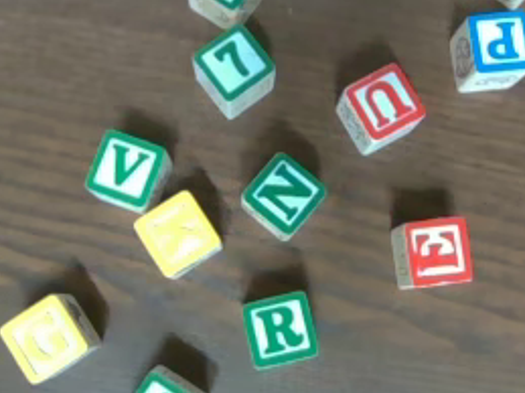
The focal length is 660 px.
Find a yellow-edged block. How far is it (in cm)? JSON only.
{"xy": [175, 231], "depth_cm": 30.2}
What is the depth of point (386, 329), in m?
0.328
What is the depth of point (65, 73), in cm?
34.2
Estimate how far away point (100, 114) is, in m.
0.340
